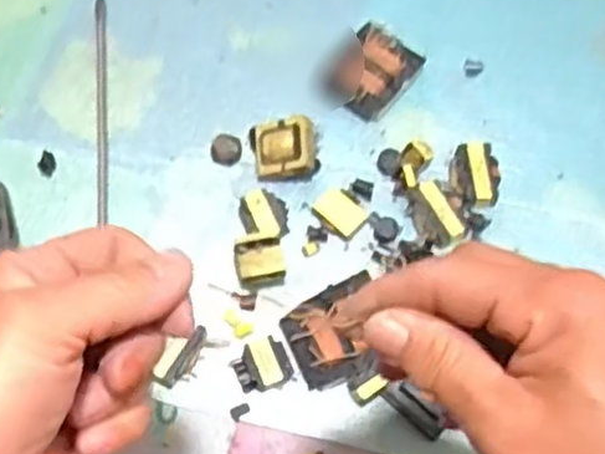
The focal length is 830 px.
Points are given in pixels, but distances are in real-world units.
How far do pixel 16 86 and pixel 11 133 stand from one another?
3.8 centimetres

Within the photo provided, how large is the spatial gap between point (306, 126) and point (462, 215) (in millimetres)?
114

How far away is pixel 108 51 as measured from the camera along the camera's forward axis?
577mm

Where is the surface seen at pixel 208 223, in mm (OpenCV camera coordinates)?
(-60, -2, 525)

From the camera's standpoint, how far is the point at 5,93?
56.1 centimetres

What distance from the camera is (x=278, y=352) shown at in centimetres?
48.5

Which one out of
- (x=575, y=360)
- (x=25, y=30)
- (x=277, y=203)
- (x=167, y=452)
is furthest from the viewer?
(x=25, y=30)

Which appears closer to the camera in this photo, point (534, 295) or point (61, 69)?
point (534, 295)

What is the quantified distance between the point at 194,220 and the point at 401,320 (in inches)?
11.01

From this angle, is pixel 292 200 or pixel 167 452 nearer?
pixel 167 452

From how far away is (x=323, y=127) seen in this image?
55.4cm

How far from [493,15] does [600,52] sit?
0.078 m

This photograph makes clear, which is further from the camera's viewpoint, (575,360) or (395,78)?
(395,78)

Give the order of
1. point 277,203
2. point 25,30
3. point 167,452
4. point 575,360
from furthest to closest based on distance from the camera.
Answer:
point 25,30, point 277,203, point 167,452, point 575,360

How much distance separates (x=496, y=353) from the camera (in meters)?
0.260

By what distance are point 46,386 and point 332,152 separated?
0.344 metres

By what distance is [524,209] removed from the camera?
0.530 metres

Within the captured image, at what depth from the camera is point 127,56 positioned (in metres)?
0.576

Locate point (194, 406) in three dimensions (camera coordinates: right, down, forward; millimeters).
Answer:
(-63, 104, 479)

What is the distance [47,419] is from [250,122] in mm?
350

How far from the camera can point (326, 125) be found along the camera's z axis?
21.79 inches

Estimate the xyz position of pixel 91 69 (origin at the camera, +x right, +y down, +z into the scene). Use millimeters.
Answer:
(-146, -109, 572)

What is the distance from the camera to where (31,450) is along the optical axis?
227 mm
